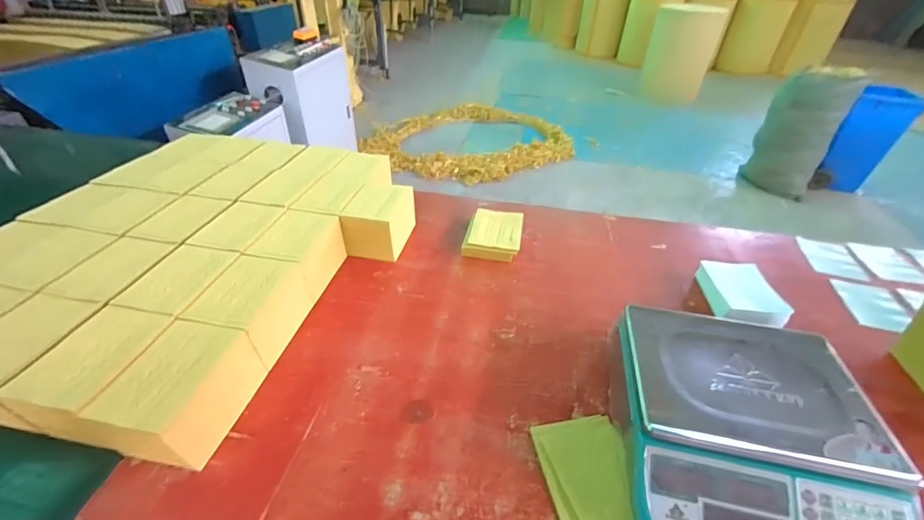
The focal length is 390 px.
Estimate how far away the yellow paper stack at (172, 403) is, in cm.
55.6
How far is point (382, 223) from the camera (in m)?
0.860
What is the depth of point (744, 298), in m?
0.762
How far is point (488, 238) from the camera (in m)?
0.926
